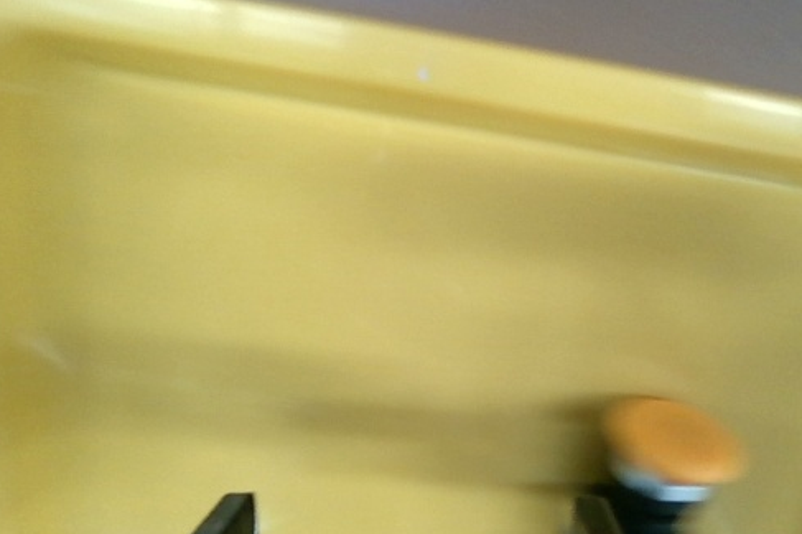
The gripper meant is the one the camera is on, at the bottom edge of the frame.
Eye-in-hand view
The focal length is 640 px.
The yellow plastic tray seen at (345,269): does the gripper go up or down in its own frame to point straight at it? Up.
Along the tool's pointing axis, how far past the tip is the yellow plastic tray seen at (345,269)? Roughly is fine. Approx. 4cm.
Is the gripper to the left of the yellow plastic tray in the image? Nope.
